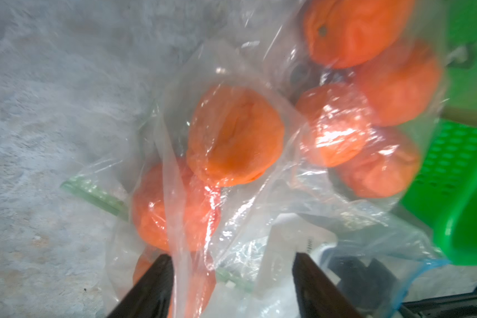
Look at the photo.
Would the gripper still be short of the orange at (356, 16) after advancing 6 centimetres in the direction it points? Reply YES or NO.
YES
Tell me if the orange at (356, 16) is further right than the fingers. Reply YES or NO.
YES
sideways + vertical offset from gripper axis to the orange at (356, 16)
right by 8.4 centimetres; up by 10.9 centimetres
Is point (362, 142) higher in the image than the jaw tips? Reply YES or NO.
YES
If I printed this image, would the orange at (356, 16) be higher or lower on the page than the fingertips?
higher
